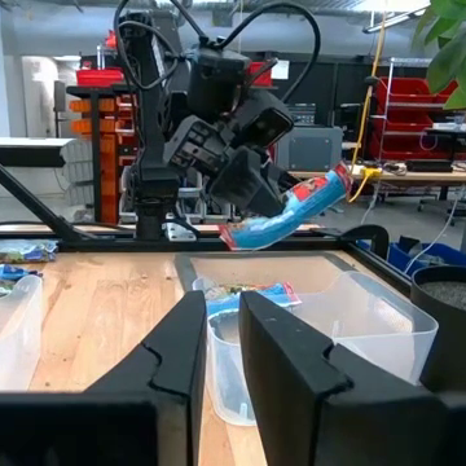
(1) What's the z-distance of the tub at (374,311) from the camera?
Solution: Approximately 17.3 inches
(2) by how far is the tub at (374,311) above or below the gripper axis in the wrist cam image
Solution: Down: 6.8 inches
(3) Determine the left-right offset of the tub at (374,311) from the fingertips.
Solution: Right: 7.5 inches
